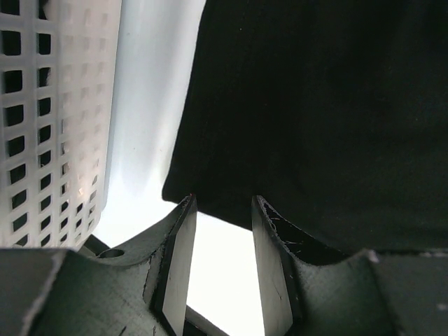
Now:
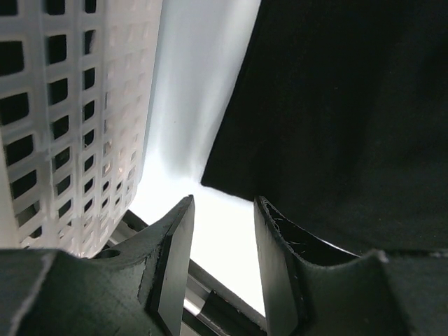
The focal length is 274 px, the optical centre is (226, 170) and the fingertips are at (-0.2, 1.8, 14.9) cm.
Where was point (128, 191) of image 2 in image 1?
[90, 214]
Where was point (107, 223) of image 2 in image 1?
[67, 244]
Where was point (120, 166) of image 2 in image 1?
[80, 188]
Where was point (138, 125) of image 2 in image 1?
[99, 152]
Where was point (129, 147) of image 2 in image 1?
[89, 171]
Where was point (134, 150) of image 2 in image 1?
[95, 174]
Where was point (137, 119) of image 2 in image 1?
[97, 146]
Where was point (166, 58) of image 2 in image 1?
[123, 96]
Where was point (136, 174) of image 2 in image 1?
[98, 199]
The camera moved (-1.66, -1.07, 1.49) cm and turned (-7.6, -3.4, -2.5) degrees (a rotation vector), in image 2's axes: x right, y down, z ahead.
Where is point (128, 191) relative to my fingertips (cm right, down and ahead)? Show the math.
Same point in image 1: (90, 214)
Lens distortion: small
With the camera's turn undone = (90, 214) rotated by (7.6, 3.4, 2.5) degrees = (110, 171)
Shift in y = 171 - 191 = -20 px
Pixels from centre = 171 - 170 = 1 px
Depth = (focal length × move down - pixels from centre × move ahead) / shift = (274 × (-1.07) - 1 × 1.49) / (-20) = (-293.18 - 1.49) / (-20) = -294.67 / (-20) = 14.7 cm
Right of the camera = (x - centre x) × depth / focal length = (128 - 226) × 14.7 / 274 = -5.3 cm
Down from the camera = (y - centre y) × depth / focal length = (191 - 170) × 14.7 / 274 = 1.1 cm
Offset = (right, down, depth) - fingertips = (-5.3, 1.1, 14.7) - (-0.2, 1.8, 14.9) = (-5.1, -0.7, -0.2) cm
Would closing now pinch that exact spot? no
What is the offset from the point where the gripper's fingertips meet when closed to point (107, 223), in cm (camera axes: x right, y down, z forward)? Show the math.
Same point in image 1: (67, 244)
Lens distortion: small
With the camera's turn undone = (67, 244) rotated by (7.6, 3.4, 2.5) degrees = (89, 198)
Shift in y = 198 - 223 = -25 px
Pixels from centre = 198 - 170 = 28 px
Depth = (focal length × move down - pixels from centre × move ahead) / shift = (274 × (-1.07) - 28 × 1.49) / (-25) = (-293.18 - 41.72) / (-25) = -334.9 / (-25) = 13.4 cm
Right of the camera = (x - centre x) × depth / focal length = (107 - 226) × 13.4 / 274 = -5.8 cm
Down from the camera = (y - centre y) × depth / focal length = (223 - 170) × 13.4 / 274 = 2.6 cm
Offset = (right, down, depth) - fingertips = (-5.8, 2.6, 13.4) - (-0.2, 1.8, 14.9) = (-5.6, 0.8, -1.5) cm
Would closing now pinch that exact spot? no
